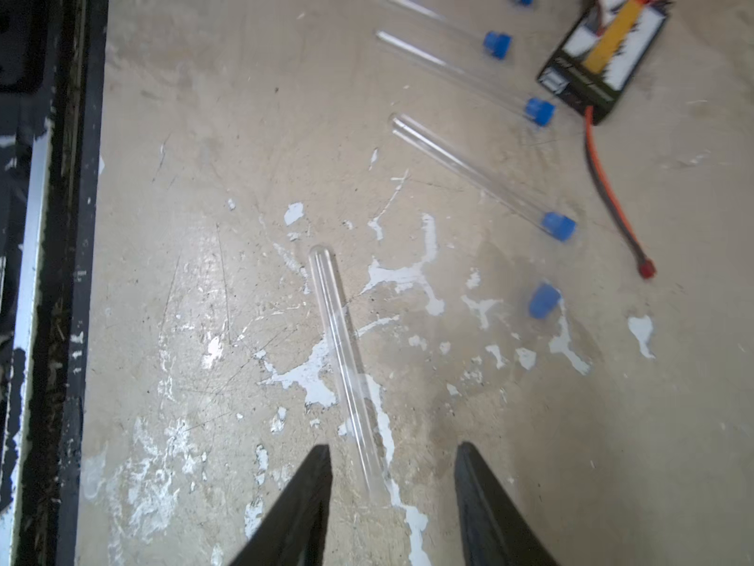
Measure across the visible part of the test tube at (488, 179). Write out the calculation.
Real size: about 16.3 cm
Opposite edges: (391, 116), (571, 233)
Apparent size = sqrt((571 - 391)^2 + (233 - 116)^2) = 215 px
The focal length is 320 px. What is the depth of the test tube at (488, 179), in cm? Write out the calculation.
Distance from the camera = focal length * real size / apparent size = 320 * 16.3 / 215 = 24.3 cm
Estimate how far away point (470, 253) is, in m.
0.237
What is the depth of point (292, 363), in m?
0.204
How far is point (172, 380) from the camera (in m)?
0.194
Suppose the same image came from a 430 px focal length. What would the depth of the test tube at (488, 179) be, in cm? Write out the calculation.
Distance from the camera = focal length * real size / apparent size = 430 * 16.3 / 215 = 32.6 cm
